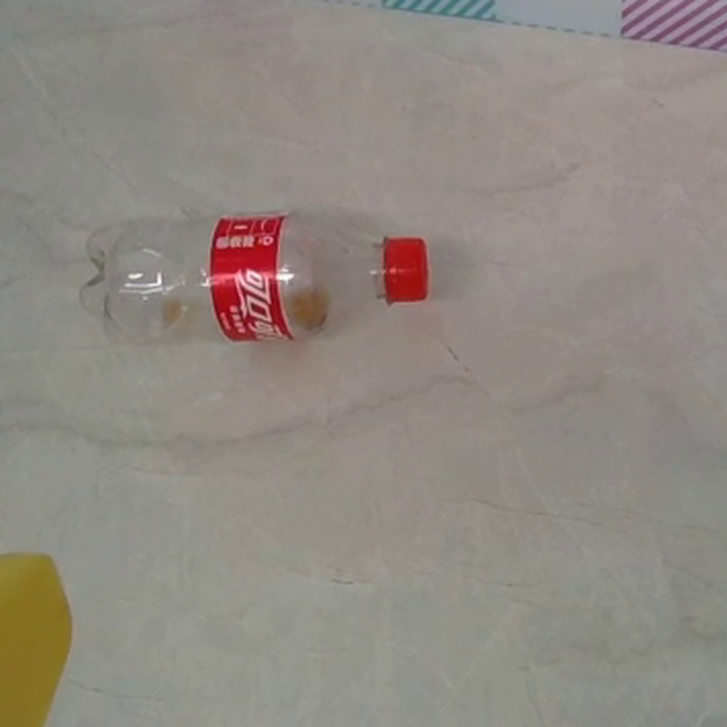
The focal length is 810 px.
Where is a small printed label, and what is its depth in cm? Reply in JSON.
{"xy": [244, 254], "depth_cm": 35.6}
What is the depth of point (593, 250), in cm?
41.1
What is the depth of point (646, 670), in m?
0.29
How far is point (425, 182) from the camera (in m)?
0.46
